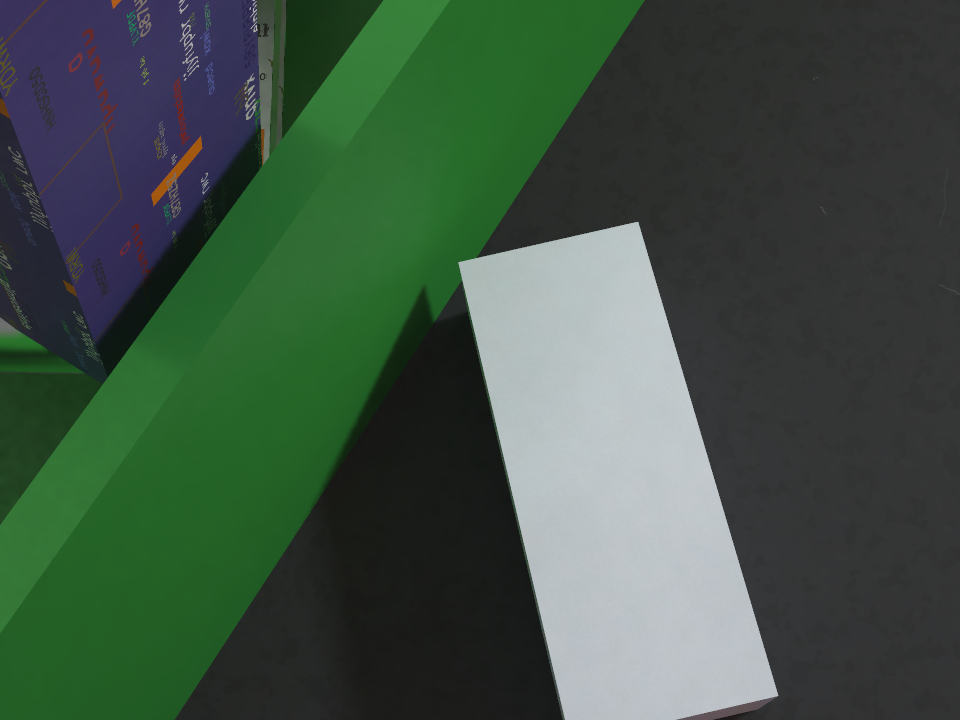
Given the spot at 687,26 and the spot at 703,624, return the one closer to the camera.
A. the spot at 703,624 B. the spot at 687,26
A.
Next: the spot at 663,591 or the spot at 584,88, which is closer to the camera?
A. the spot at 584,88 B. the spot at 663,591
B.
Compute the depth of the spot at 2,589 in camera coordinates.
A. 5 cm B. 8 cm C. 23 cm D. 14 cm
C.
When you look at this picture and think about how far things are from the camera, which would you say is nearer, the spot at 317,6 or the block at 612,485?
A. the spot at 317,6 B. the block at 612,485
B.
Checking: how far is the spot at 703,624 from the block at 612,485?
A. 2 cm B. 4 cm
B.
